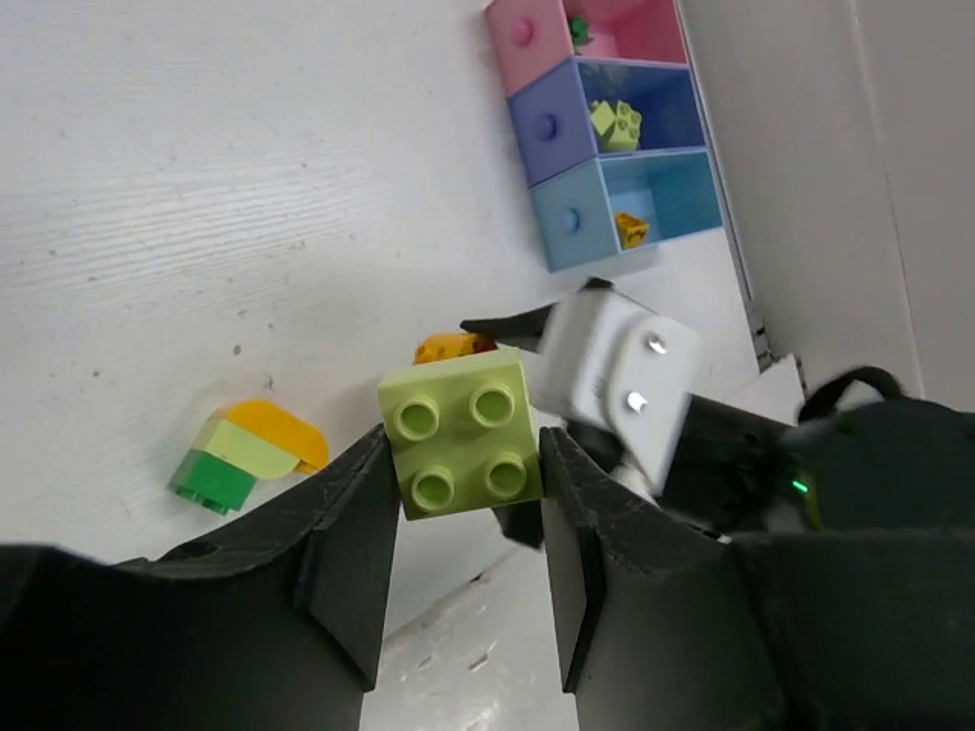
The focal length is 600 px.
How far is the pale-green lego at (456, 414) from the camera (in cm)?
13.8
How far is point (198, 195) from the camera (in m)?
0.337
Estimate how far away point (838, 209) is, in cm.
67.3
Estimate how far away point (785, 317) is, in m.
0.754
